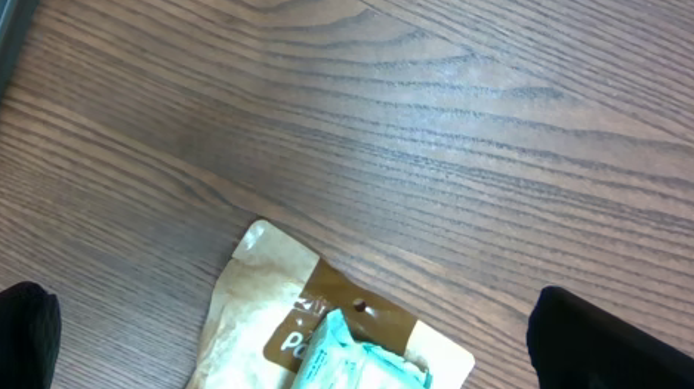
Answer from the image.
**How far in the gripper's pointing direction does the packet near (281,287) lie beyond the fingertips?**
5.2 in

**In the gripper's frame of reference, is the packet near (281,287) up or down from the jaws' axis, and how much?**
4.6 in down

